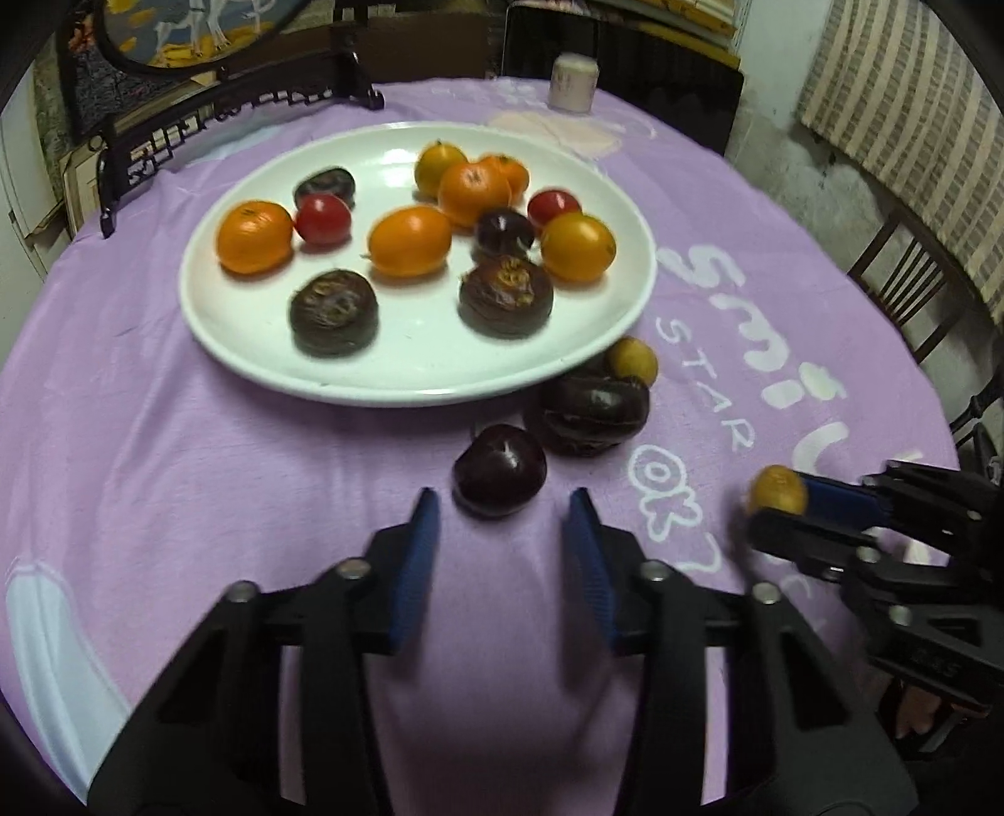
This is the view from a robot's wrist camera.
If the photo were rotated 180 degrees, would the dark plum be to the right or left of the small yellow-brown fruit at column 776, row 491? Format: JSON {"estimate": "right"}
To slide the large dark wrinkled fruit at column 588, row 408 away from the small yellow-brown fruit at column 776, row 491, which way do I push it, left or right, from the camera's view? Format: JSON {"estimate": "left"}
